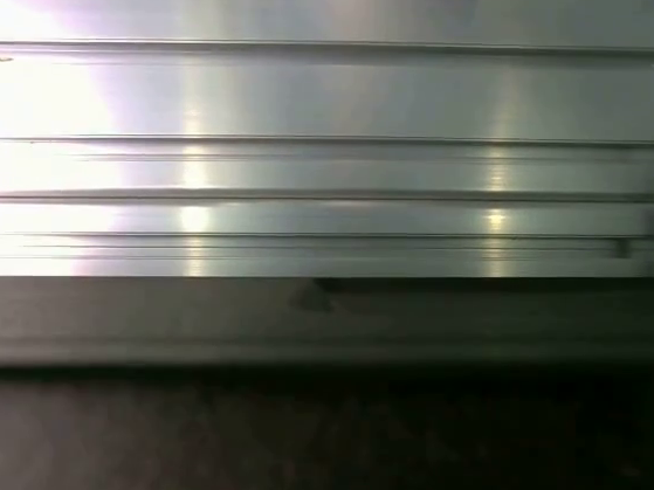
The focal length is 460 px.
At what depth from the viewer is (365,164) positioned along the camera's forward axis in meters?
0.200

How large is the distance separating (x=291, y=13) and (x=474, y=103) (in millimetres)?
85

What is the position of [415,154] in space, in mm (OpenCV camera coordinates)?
(35, -36, 185)

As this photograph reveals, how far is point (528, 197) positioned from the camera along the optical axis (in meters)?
0.191

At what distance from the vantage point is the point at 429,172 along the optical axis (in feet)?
0.612

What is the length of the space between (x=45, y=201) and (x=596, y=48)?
0.250m

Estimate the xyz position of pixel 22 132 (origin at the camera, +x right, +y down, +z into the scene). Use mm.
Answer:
(-128, -47, 196)

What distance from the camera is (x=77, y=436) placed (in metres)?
0.177

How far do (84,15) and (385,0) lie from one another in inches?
4.83

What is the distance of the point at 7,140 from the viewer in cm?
20.0

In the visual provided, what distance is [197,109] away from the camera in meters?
0.194

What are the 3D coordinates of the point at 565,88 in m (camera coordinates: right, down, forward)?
(0.102, -0.067, 0.198)

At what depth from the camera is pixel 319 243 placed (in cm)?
19.8

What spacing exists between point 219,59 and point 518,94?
4.97 inches

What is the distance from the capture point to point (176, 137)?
198mm

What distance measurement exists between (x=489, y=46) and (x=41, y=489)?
247 mm

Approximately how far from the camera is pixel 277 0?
0.626ft

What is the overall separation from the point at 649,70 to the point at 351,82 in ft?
0.423
